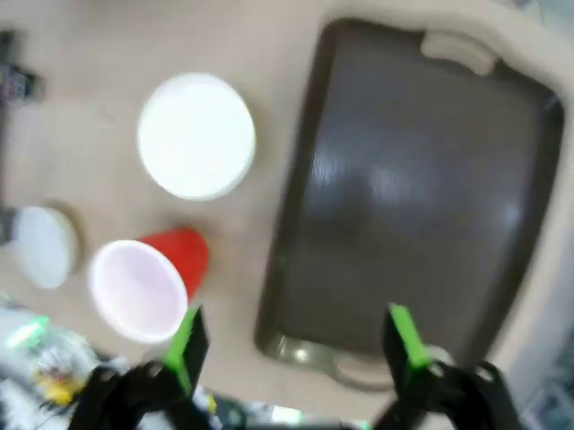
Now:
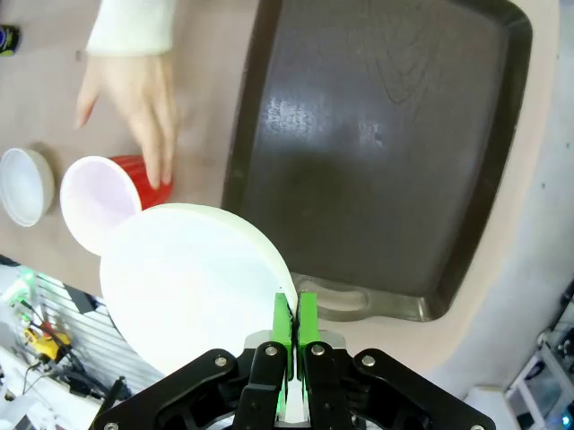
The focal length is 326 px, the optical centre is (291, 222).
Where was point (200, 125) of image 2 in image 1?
[241, 203]
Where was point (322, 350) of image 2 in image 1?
on the gripper
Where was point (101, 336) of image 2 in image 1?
hidden
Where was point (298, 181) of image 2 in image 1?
[341, 262]
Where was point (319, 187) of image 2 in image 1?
[362, 269]
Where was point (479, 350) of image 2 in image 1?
hidden
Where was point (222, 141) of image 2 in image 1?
[265, 221]
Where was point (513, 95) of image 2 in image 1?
[550, 172]
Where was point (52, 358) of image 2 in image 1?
[66, 403]
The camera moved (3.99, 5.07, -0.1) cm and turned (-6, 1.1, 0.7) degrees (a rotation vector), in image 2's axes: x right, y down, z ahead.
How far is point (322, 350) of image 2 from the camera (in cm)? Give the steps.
In image 1: it moves with the camera, so can't triangulate
Estimated depth ≈ 10.0 cm
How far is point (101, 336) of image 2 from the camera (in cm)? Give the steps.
In image 1: hidden, so can't triangulate
Estimated depth ≈ 67.3 cm
